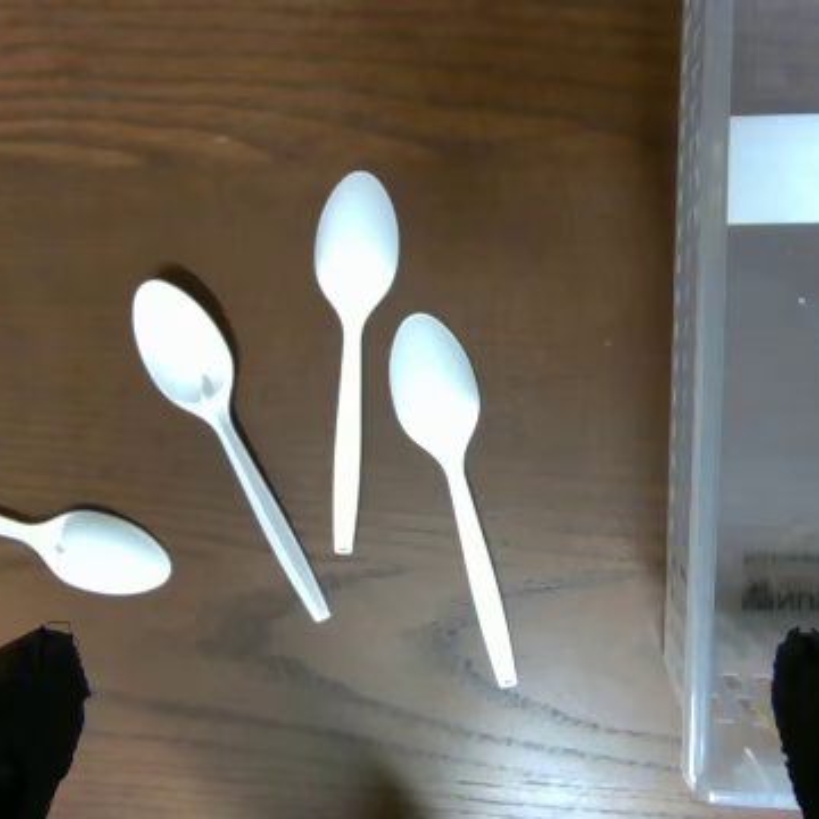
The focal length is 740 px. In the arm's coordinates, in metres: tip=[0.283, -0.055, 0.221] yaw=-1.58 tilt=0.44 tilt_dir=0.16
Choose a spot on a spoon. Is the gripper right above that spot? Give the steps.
Spoon: at (431, 374)
Spot straight below the gripper: (459, 478)
Error right in the picture ≈ -0.012 m
Error up in the picture ≈ 0.045 m
Picture right, in the arm's axes = (cos(yaw), sin(yaw)) = (cos(-1.58), sin(-1.58)) = (-0.009, -1.000)
Picture up, in the arm's axes = (-sin(yaw), cos(yaw)) = (1.000, -0.009)
Move = error right × picture right + error up × picture up = -0.012 × (-0.009, -1.000) + 0.045 × (1.000, -0.009) = (0.045, 0.012) m
Target = tip + move = (0.283, -0.055) + (0.045, 0.012) = (0.328, -0.043) m
Length of the move = √(0.045² + 0.012²) = 0.047 m
Lined up (within 0.02 m)? 0.047 ≥ 0.02, so no
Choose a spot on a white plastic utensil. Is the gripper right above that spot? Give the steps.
White plastic utensil: at (183, 349)
Spot straight below the gripper: (459, 478)
Error right in the picture ≈ -0.122 m
Error up in the picture ≈ 0.056 m
Picture right, in the arm's axes = (cos(yaw), sin(yaw)) = (cos(-1.58), sin(-1.58)) = (-0.009, -1.000)
Picture up, in the arm's axes = (-sin(yaw), cos(yaw)) = (1.000, -0.009)
Move = error right × picture right + error up × picture up = -0.122 × (-0.009, -1.000) + 0.056 × (1.000, -0.009) = (0.057, 0.121) m
Target = tip + move = (0.283, -0.055) + (0.057, 0.121) = (0.340, 0.066) m
Length of the move = √(0.057² + 0.121²) = 0.134 m
Lined up (within 0.02 m)? 0.134 ≥ 0.02, so no
